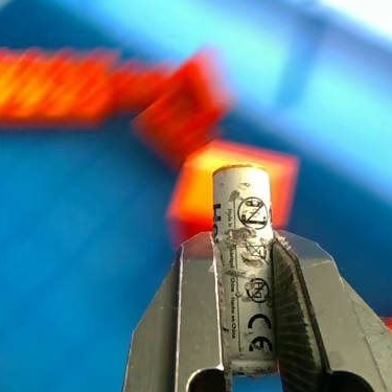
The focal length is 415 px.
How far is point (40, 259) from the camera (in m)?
0.16
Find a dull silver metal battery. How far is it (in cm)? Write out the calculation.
Pixel: (242, 270)
Opposite edges: (242, 165), (246, 373)
Apparent span = sqrt((246 - 242)**2 + (373 - 165)**2) = 208 px
True span ~ 4.9 cm
Distance from the camera = focal length * true span / apparent span = 415 * 4.9 / 208 = 9.8 cm
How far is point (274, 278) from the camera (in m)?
0.09
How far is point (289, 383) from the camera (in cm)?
7.3
